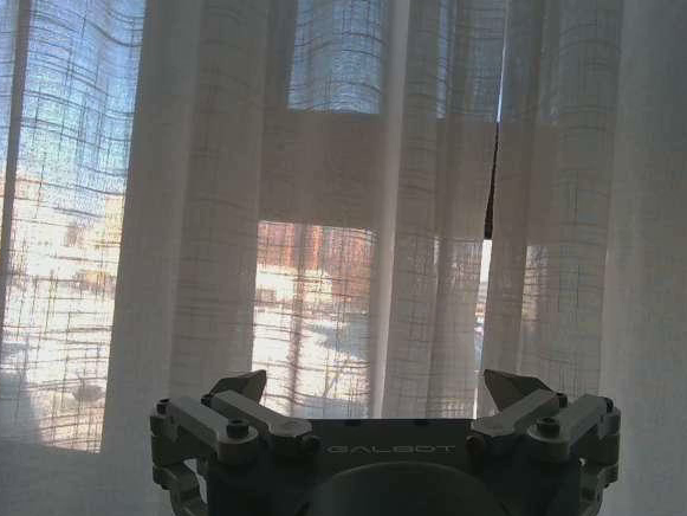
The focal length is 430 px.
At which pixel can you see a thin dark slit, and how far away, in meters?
[493,172], 1.056 meters

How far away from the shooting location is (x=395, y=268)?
1025mm

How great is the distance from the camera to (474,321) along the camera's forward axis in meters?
1.053

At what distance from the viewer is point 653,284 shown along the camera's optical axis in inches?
39.65

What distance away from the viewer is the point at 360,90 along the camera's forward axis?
1019 millimetres

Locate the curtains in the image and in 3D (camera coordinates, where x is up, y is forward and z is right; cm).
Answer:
(329, 218), at (9.4, 102.0, -3.4)

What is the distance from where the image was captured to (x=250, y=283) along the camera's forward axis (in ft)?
3.286

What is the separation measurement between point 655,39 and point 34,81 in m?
1.491

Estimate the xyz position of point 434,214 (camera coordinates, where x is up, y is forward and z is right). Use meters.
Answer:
(0.105, 1.041, 0.220)

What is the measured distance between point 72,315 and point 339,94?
84.7 centimetres

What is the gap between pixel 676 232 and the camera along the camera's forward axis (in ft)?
3.286

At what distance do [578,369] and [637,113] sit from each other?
0.631 metres

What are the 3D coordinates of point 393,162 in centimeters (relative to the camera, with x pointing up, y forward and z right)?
(22.7, 102.7, 11.9)

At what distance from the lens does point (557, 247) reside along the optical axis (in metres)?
0.924

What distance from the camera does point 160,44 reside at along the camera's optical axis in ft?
3.551

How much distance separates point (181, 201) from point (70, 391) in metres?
0.538
